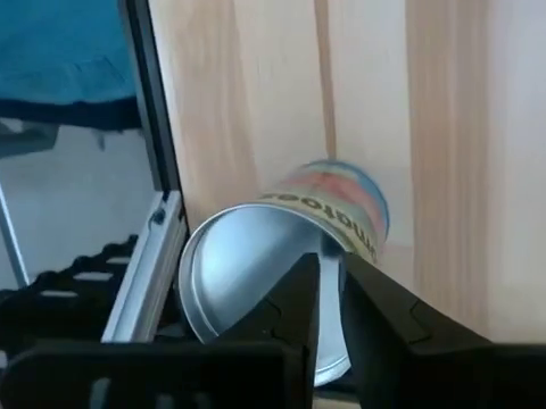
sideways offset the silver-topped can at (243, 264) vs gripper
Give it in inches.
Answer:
1.2 in to the left
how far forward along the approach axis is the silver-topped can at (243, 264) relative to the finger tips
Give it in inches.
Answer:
1.0 in
